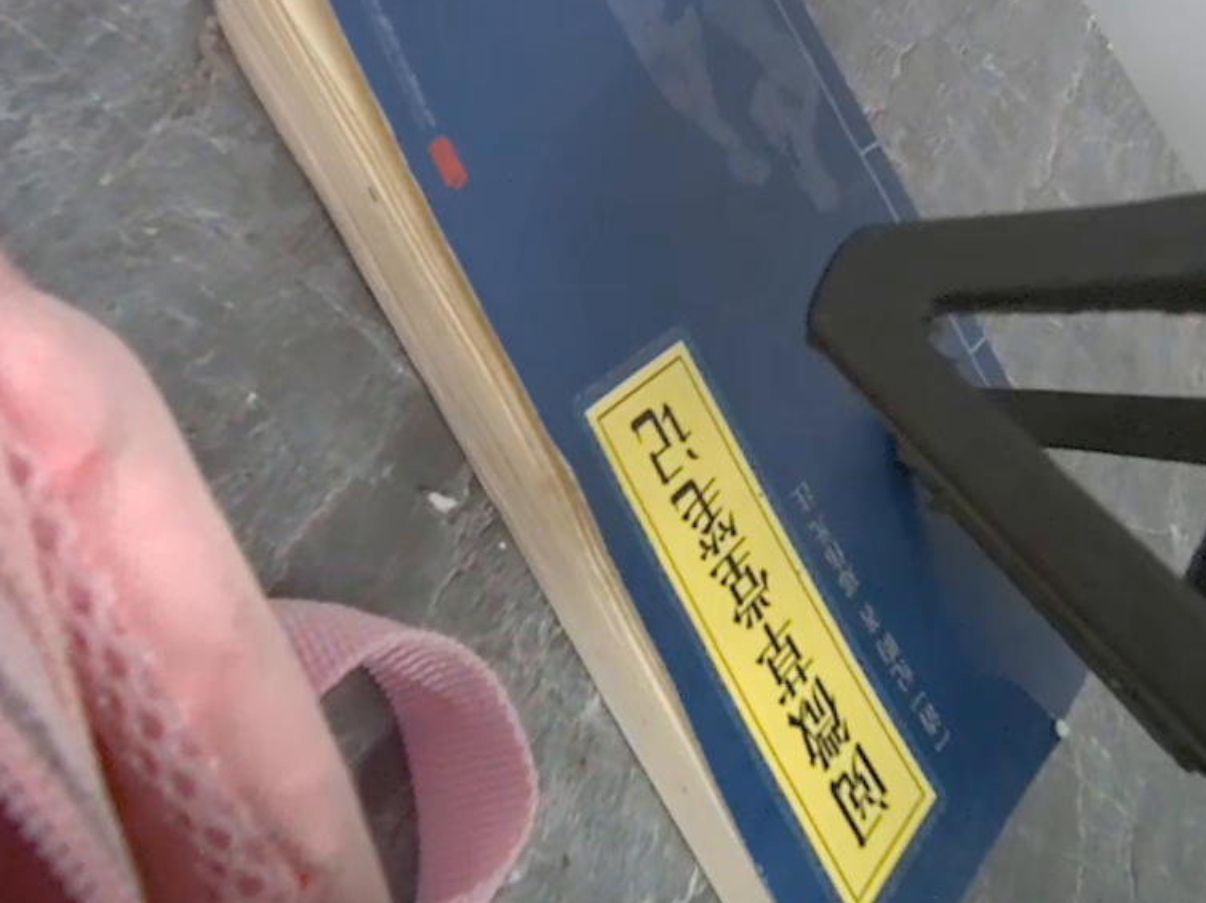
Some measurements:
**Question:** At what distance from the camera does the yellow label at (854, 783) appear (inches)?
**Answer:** approx. 7.1 inches

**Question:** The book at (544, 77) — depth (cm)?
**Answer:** approx. 18.1 centimeters

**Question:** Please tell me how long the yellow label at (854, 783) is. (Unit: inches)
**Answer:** approx. 3.5 inches

